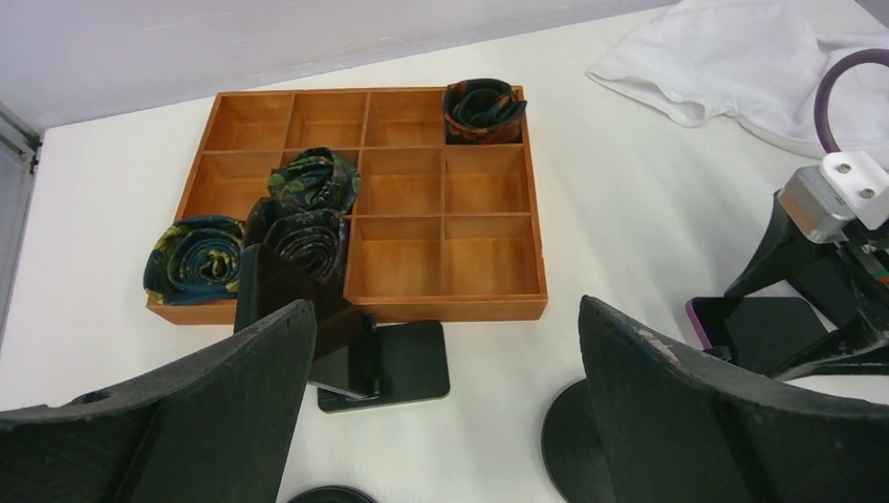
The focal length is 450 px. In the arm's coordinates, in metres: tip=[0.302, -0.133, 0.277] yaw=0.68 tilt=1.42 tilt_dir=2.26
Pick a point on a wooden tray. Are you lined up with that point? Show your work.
Wooden tray: at (468, 257)
Where the gripper would land if it went straight down: (454, 436)
Offset right in the image ≈ 0.014 m
Offset up in the image ≈ 0.167 m
Image right, in the arm's axes = (cos(yaw), sin(yaw)) = (cos(0.68), sin(0.68)) = (0.778, 0.629)
Image up, in the arm's axes = (-sin(yaw), cos(yaw)) = (-0.629, 0.778)
Move = offset right * image right + offset up * image up = 0.014 * (0.778, 0.629) + 0.167 * (-0.629, 0.778) = (-0.094, 0.139) m
Target = tip + move = (0.302, -0.133) + (-0.094, 0.139) = (0.208, 0.006) m
Distance to move = sqrt((-0.094)^2 + 0.139^2) = 0.168 m
Lined up (within 0.02 m)? 0.168 >= 0.02, so no
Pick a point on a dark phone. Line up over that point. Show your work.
Dark phone: at (766, 327)
Where the gripper would land if it went straight down: (454, 436)
Offset right in the image ≈ 0.267 m
Offset up in the image ≈ 0.079 m
Image right, in the arm's axes = (cos(yaw), sin(yaw)) = (cos(0.68), sin(0.68)) = (0.778, 0.629)
Image up, in the arm's axes = (-sin(yaw), cos(yaw)) = (-0.629, 0.778)
Move = offset right * image right + offset up * image up = 0.267 * (0.778, 0.629) + 0.079 * (-0.629, 0.778) = (0.158, 0.229) m
Target = tip + move = (0.302, -0.133) + (0.158, 0.229) = (0.460, 0.096) m
Distance to move = sqrt(0.158^2 + 0.229^2) = 0.278 m
Lined up to begin with (within 0.02 m)? 0.278 >= 0.02, so no
